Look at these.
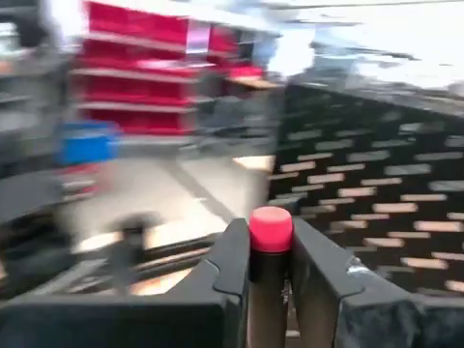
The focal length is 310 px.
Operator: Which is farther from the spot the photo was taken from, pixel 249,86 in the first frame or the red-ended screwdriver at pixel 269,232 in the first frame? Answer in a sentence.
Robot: Comparing pixel 249,86 in the first frame with the red-ended screwdriver at pixel 269,232 in the first frame, the object at greater depth is pixel 249,86 in the first frame.
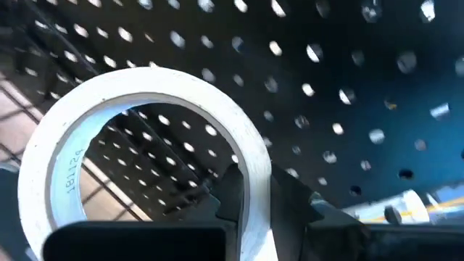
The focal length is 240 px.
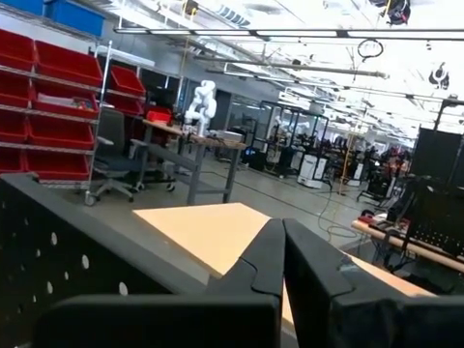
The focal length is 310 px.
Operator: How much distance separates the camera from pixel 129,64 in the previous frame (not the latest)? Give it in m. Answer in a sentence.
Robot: Pixel 129,64 in the previous frame (not the latest) appears at a camera distance of 0.16 m.
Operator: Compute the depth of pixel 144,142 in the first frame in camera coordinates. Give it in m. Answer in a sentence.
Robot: Looking through the camera, pixel 144,142 in the first frame is about 3.52 m away.
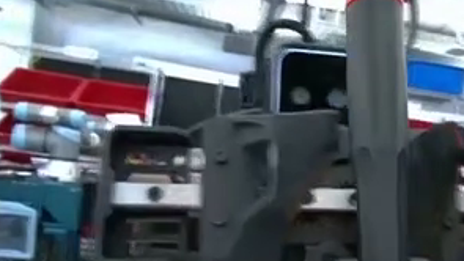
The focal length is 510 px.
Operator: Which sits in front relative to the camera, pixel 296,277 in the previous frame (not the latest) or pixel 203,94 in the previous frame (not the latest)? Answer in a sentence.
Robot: Between pixel 296,277 in the previous frame (not the latest) and pixel 203,94 in the previous frame (not the latest), the lens is nearest to pixel 296,277 in the previous frame (not the latest).
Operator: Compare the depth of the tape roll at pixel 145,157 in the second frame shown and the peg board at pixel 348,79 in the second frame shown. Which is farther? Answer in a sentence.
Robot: Measured from the camera, the farther of the tape roll at pixel 145,157 in the second frame shown and the peg board at pixel 348,79 in the second frame shown is the tape roll.
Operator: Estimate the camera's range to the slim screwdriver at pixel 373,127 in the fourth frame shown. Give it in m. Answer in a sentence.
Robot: The image puts the slim screwdriver at pixel 373,127 in the fourth frame shown at a depth of 0.10 m.
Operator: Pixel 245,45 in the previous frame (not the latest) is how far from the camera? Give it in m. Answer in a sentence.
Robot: From where the picture was taken, pixel 245,45 in the previous frame (not the latest) is about 4.53 m away.
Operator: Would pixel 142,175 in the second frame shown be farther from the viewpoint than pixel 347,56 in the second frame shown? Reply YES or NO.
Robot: YES
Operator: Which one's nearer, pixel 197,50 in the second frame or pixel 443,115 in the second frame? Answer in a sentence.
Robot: Comparing how far pixel 197,50 in the second frame and pixel 443,115 in the second frame are from the camera, the nearer is pixel 443,115 in the second frame.
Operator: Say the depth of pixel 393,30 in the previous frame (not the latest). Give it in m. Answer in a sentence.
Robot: Pixel 393,30 in the previous frame (not the latest) appears at a camera distance of 3.34 m.
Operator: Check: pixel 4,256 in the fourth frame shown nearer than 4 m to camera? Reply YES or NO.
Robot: YES
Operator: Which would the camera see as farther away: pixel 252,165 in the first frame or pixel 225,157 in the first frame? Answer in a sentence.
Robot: For pixel 252,165 in the first frame versus pixel 225,157 in the first frame, the deeper object is pixel 225,157 in the first frame.
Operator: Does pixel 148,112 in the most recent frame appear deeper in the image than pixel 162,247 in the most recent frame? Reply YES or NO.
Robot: YES
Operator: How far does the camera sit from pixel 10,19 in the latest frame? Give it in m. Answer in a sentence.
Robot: The estimated depth of pixel 10,19 in the latest frame from the camera is 4.73 m.
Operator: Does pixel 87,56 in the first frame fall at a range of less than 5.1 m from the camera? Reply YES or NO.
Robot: YES
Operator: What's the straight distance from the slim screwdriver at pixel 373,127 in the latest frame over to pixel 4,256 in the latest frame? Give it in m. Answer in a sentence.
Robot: In the real scene, the slim screwdriver at pixel 373,127 in the latest frame and pixel 4,256 in the latest frame are separated by 2.56 m, point to point.
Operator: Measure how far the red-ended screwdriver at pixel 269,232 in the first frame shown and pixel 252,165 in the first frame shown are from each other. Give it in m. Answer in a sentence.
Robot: Measured in 3D, the distance from the red-ended screwdriver at pixel 269,232 in the first frame shown to pixel 252,165 in the first frame shown is 1.41 m.
